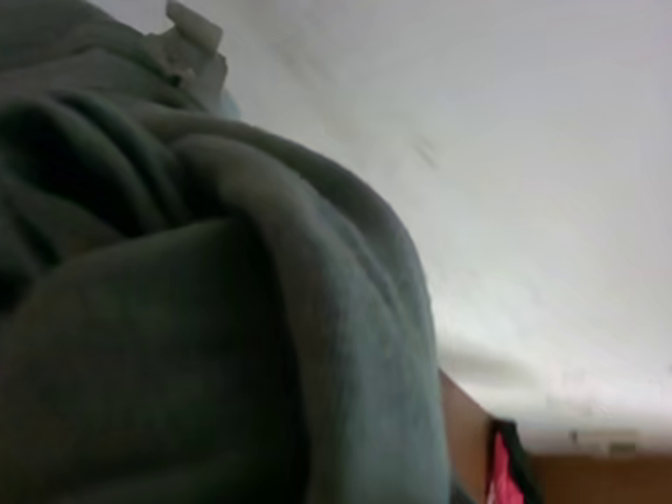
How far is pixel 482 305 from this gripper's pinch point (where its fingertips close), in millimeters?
498

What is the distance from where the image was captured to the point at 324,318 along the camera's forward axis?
7.5 centimetres

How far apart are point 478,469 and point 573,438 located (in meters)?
1.122

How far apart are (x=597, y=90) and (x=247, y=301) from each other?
31.7cm

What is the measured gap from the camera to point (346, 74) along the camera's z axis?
32.5cm

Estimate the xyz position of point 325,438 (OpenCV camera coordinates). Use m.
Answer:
(-0.001, 0.028, 0.069)

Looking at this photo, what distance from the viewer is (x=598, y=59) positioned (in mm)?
282

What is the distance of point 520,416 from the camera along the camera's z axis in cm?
90.1

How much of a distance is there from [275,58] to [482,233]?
252 millimetres

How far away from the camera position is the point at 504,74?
30.3 centimetres

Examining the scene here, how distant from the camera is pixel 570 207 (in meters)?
0.396

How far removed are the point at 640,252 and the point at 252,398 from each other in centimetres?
47.5

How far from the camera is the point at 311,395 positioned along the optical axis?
0.071 meters

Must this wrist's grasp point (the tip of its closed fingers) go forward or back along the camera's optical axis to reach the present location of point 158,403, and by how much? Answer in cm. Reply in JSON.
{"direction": "back", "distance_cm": 2.2}

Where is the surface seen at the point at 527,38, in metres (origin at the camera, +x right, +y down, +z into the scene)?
(0.122, -0.136, 0.280)

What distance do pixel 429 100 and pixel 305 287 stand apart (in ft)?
0.948

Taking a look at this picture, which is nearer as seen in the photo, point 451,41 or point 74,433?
point 74,433

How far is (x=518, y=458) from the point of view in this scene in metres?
0.851

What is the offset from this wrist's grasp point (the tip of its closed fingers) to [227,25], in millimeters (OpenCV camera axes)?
(-78, -186, 215)

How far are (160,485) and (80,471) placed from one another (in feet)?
0.039

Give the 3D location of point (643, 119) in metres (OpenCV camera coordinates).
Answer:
(0.223, -0.096, 0.312)

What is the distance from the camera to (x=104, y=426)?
0.236 feet

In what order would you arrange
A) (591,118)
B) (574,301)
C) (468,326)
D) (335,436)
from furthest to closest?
(468,326) → (574,301) → (591,118) → (335,436)

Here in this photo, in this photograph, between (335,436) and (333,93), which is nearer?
(335,436)

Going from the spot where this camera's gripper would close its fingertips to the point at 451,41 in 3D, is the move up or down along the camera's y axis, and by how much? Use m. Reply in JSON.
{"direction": "up", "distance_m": 0.171}

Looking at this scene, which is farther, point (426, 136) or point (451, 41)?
point (426, 136)

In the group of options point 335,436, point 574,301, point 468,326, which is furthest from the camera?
point 468,326
